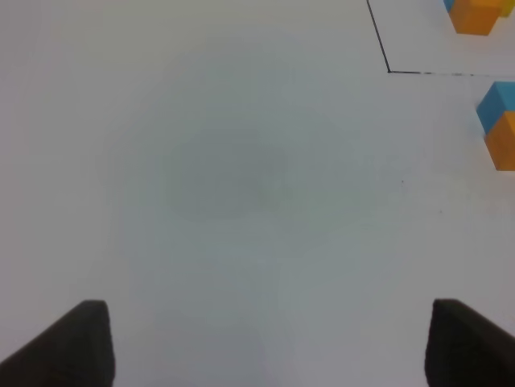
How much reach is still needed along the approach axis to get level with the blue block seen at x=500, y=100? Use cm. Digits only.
36.8
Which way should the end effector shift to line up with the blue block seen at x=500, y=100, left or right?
right
